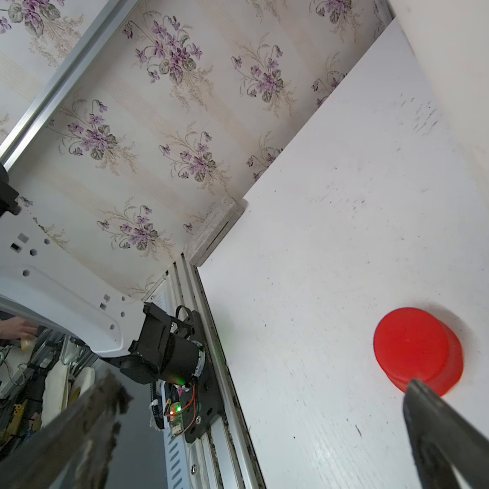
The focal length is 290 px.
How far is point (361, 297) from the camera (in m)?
0.34
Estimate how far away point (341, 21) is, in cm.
64.9
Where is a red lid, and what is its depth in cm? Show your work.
Location: (417, 347)
Edge pixels: (389, 379), (445, 325)
Span in the image = sqrt((445 - 389)**2 + (379 - 325)**2) = 78 px
Real span ~ 6.5 cm
Depth = focal length * real span / span in the image = 290 * 6.5 / 78 = 24.2 cm
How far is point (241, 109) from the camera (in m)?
0.65
